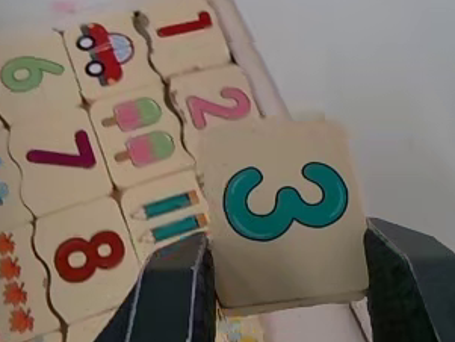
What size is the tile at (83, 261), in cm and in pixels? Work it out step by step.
Actual span ≈ 2.6 cm
Endpoints: (51, 272), (132, 245)
Span in pixels = √((132 - 51)² + (272 - 245)²) = 85 px
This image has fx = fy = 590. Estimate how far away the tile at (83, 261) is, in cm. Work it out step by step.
Distance from the camera = focal length × actual span / span in pixels = 590 × 2.6 / 85 = 18.0 cm
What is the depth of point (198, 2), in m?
0.221
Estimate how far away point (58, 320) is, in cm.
17.3
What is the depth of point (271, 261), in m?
0.095
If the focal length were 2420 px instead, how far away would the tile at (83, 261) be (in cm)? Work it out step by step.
Distance from the camera = focal length × actual span / span in pixels = 2420 × 2.6 / 85 = 74.0 cm
